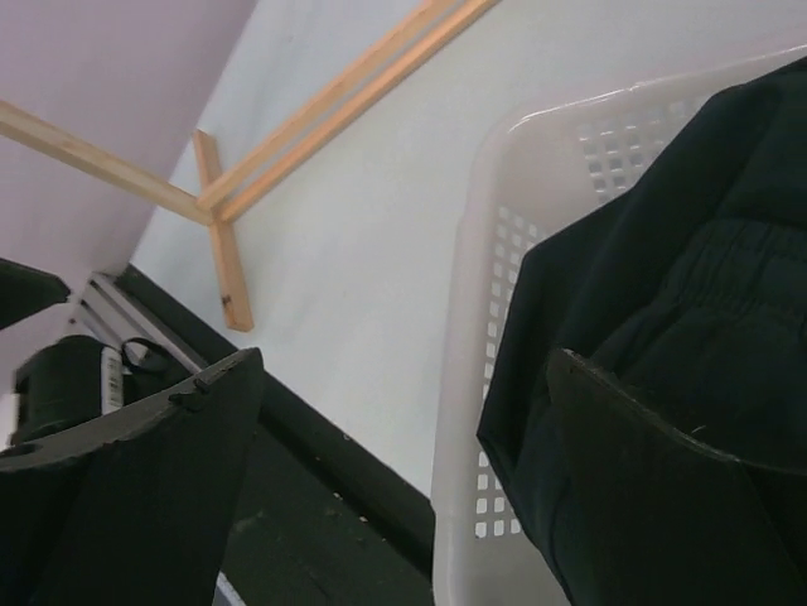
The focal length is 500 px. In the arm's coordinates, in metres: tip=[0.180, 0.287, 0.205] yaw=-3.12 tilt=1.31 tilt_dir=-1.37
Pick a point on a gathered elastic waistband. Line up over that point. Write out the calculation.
Gathered elastic waistband: at (706, 317)
Going straight down, the gripper lands at: (521, 405)
Offset right in the picture ≈ 0.079 m
Offset up in the picture ≈ 0.015 m
Picture right, in the arm's axes = (cos(yaw), sin(yaw)) = (cos(-3.12), sin(-3.12)) = (-1.000, -0.022)
Picture up, in the arm's axes = (-sin(yaw), cos(yaw)) = (0.022, -1.000)
Move = offset right × picture right + offset up × picture up = 0.079 × (-1.000, -0.022) + 0.015 × (0.022, -1.000) = (-0.079, -0.017) m
Goal = tip + move = (0.180, 0.287) + (-0.079, -0.017) = (0.101, 0.270) m
Distance to move = √((-0.079)² + (-0.017)²) = 0.081 m
Lined up before moving (within 0.02 m)? 0.081 ≥ 0.02, so no
